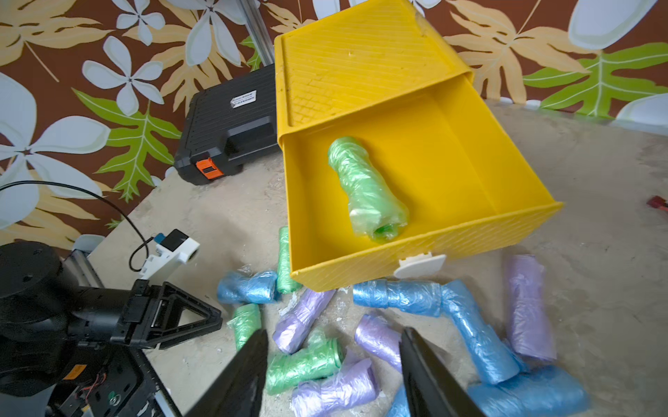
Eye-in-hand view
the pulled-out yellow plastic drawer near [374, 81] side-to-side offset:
Right: 4.0 centimeters
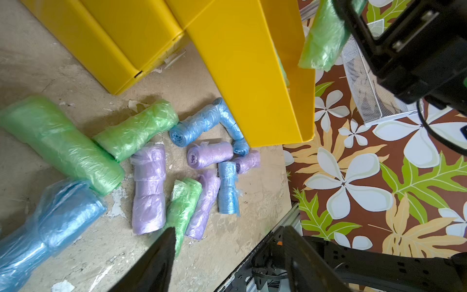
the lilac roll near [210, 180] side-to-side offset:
Left: 3.9 centimeters
